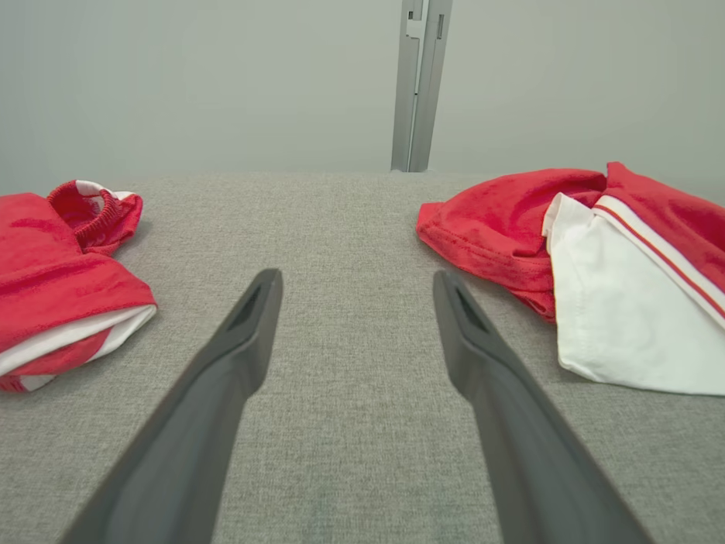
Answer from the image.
**Of the point at x=376, y=344 and the point at x=61, y=195, which one is farther from the camera?**
the point at x=61, y=195

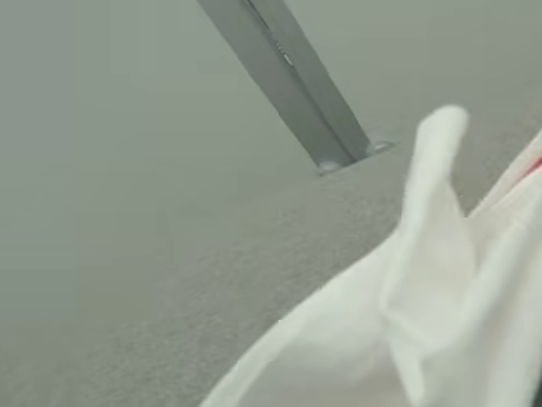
**Of the point at x=216, y=158 and the point at x=145, y=396, which one is farther from the camera?**
the point at x=216, y=158

